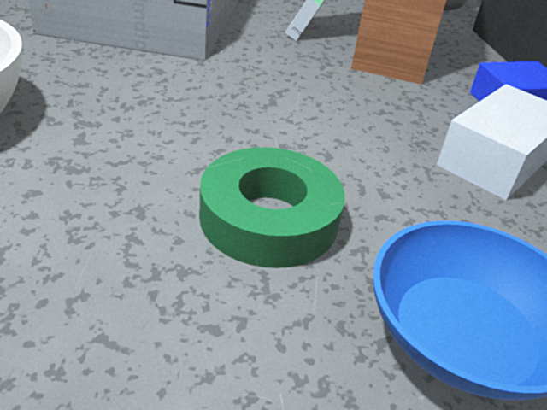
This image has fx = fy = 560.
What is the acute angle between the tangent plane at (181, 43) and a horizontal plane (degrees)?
90
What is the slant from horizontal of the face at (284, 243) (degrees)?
90
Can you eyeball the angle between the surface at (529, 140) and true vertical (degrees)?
90
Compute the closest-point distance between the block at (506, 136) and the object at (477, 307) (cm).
6.6
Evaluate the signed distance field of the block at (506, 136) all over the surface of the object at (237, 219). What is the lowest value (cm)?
8.0
